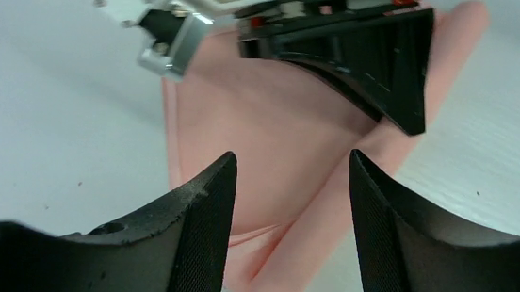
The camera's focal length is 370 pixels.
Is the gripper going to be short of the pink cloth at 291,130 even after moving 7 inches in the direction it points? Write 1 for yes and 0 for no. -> 0
